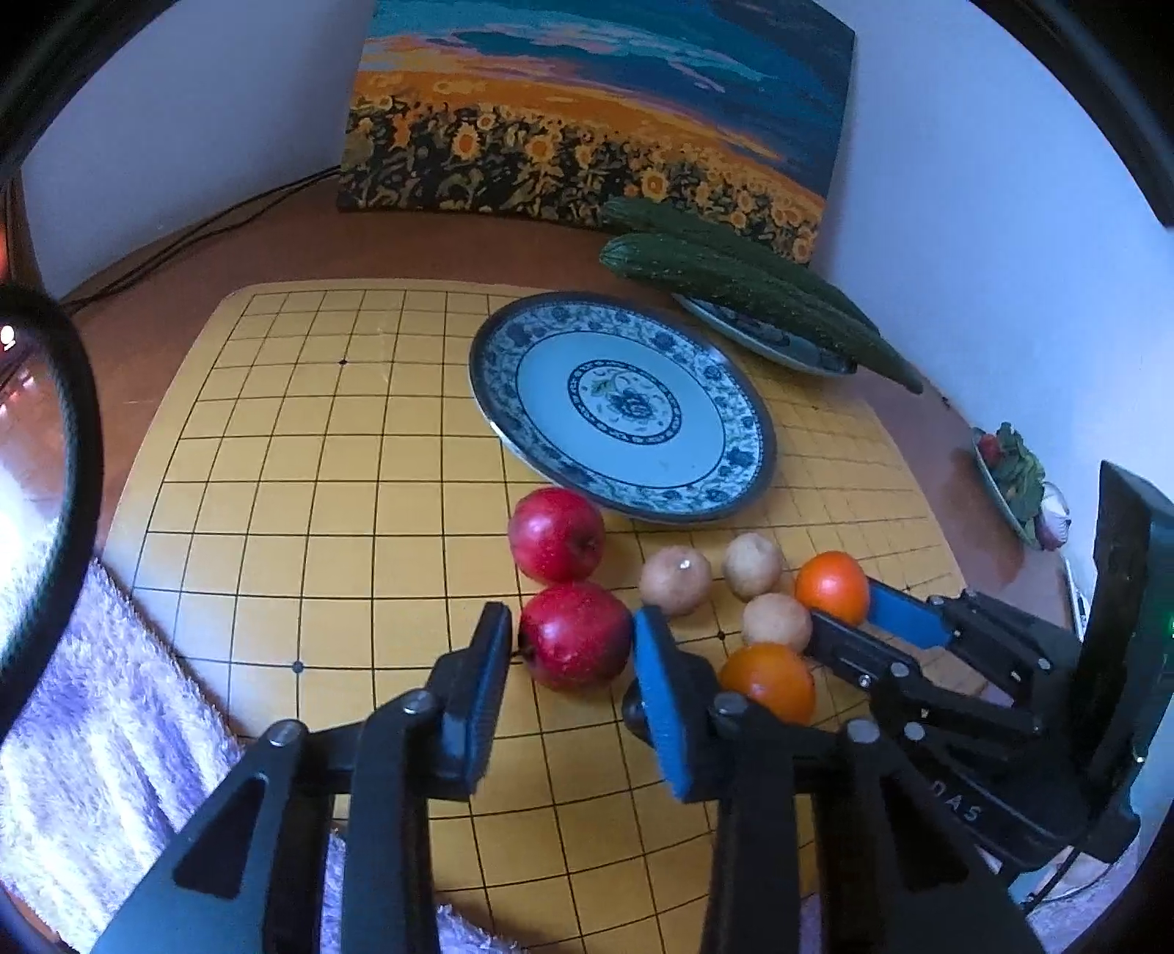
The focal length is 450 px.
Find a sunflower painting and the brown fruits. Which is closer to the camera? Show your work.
Sunflower painting: pixel (588, 118), depth ≈ 28.1 cm
Brown fruits: pixel (676, 580), depth ≈ 13.6 cm
Depths: 13.6 < 28.1
Closer to the camera: brown fruits
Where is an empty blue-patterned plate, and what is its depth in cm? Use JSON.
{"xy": [624, 412], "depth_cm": 20.1}
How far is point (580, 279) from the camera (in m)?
0.28
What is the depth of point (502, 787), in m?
0.11
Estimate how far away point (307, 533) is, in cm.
13.3
